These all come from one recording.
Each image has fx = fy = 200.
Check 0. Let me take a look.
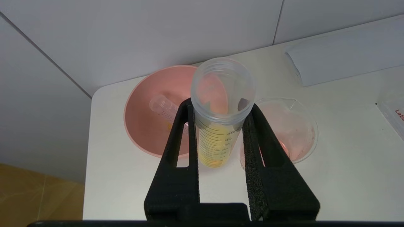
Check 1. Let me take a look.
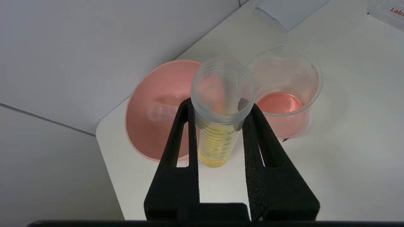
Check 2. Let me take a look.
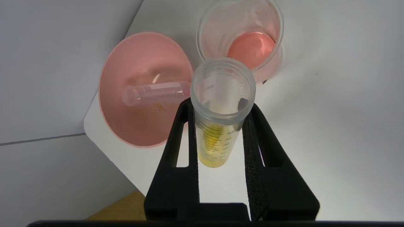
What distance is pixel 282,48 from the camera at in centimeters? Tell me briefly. Close to 27.1 centimetres.
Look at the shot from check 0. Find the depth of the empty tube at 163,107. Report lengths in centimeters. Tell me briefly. About 32.6 centimetres.
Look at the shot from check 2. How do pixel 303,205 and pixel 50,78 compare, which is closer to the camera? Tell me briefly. Looks like pixel 303,205.
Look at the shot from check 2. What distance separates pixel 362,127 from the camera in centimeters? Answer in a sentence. I'd estimate 24.0 centimetres.
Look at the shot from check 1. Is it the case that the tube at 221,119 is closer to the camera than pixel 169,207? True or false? false
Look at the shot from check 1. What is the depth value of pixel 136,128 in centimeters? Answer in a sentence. It's roughly 30.5 centimetres from the lens.
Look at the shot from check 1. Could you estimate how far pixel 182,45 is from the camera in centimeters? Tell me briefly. Roughly 39.4 centimetres from the viewpoint.
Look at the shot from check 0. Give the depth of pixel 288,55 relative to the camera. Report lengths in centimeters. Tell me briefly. Around 39.9 centimetres.
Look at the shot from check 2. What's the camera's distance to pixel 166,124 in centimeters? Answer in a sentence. It's about 31.8 centimetres away.
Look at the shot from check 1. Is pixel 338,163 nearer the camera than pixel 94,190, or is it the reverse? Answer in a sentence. That's pixel 338,163.
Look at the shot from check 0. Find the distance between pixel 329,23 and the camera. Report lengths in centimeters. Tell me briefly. Around 40.1 centimetres.
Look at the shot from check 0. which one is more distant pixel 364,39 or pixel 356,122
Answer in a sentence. Pixel 364,39 is more distant.
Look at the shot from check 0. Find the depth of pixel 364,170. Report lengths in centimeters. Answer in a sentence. It's roughly 28.9 centimetres from the lens.
